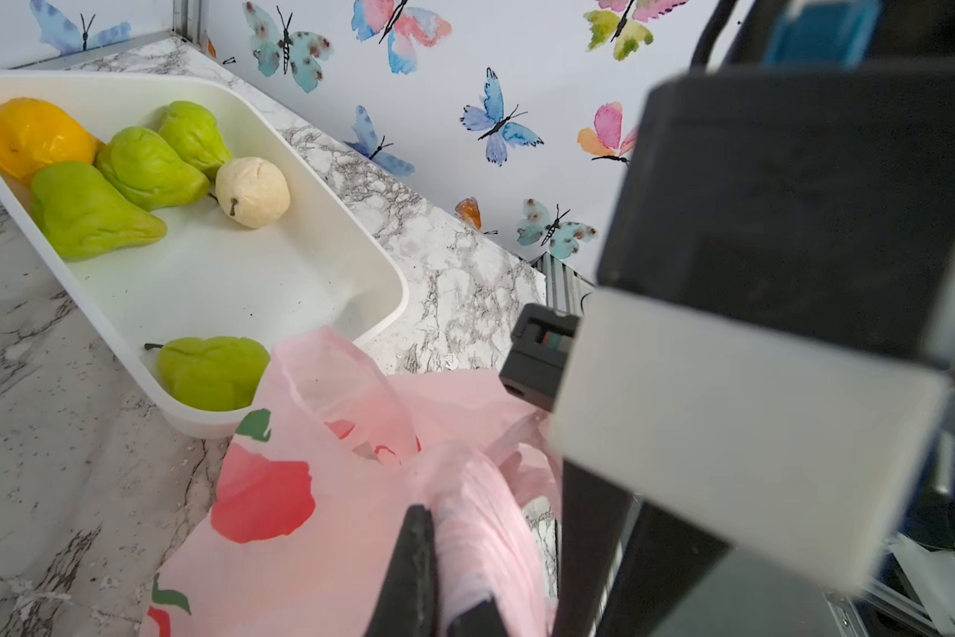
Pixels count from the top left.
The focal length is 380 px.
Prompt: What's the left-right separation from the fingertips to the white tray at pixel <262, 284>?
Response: Left by 173 millimeters

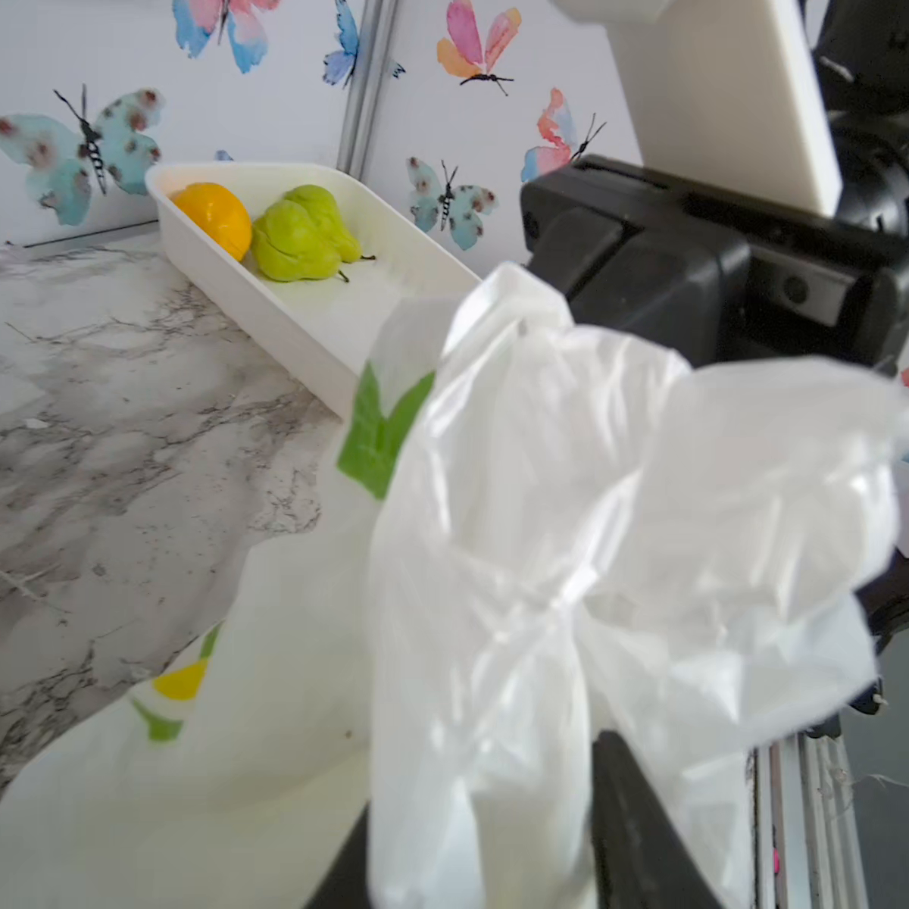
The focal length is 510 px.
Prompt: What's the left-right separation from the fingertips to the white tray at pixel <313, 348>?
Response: Left by 153 millimeters

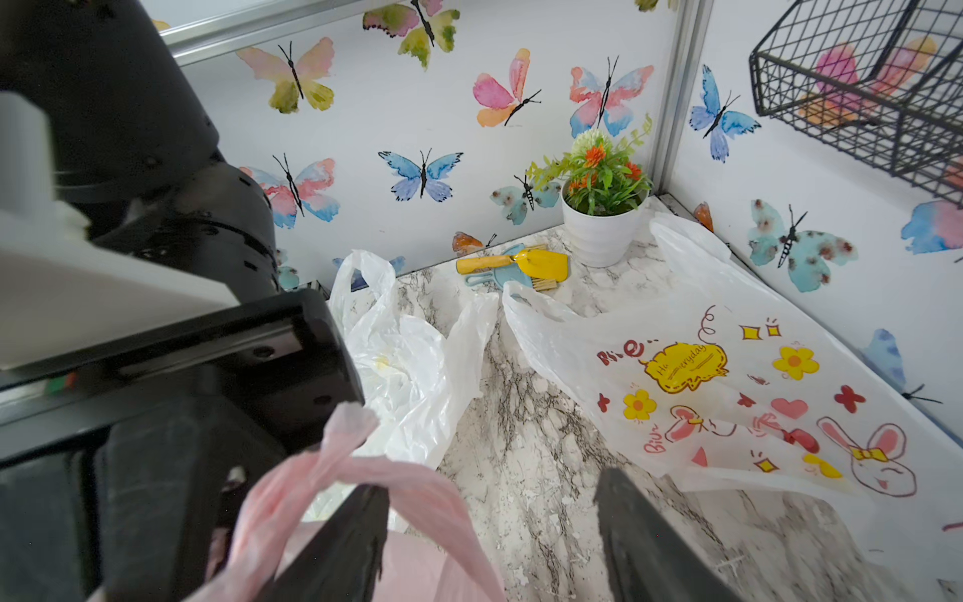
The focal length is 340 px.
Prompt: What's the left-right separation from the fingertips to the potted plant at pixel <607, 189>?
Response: Right by 163 millimeters

